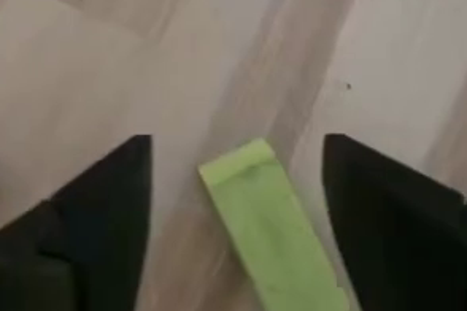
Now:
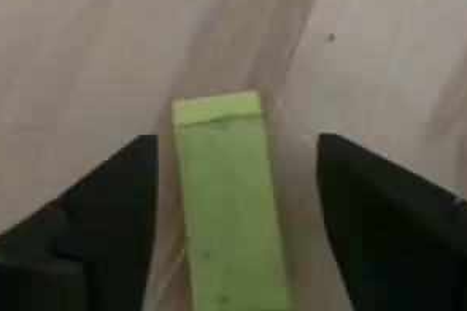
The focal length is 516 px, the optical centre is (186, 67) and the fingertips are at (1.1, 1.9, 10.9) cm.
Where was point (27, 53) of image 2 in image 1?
[82, 84]
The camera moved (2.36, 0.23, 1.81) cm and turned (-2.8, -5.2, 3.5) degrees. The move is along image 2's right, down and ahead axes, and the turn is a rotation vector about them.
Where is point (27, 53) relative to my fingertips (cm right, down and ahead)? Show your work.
Match in image 1: (82, 84)
Lens distortion: small
Corrected for the turn = (82, 84) rotated by (2.8, 5.2, -3.5) degrees = (130, 64)
Parallax in x = 130 − 27 = 103 px
Pixels from centre = 130 − 186 = -56 px
Depth = (focal length × move right − pixels from centre × move ahead) ÷ parallax = (516 × 2.36 − (-56) × 1.81) ÷ 103 = (1217.76 − (-101.36)) ÷ 103 = 1319.12 ÷ 103 = 12.8 cm
Right of the camera = (x − centre x) × depth ÷ focal length = (27 − 186) × 12.8 ÷ 516 = -3.9 cm
Down from the camera = (y − centre y) × depth ÷ focal length = (53 − 67) × 12.8 ÷ 516 = -0.3 cm
From the fingertips = (right, down, depth) − fingertips = (-3.9, -0.3, 12.8) − (1.1, 1.9, 10.9) = (-5.0, -2.2, 1.9) cm
Between the fingers? no
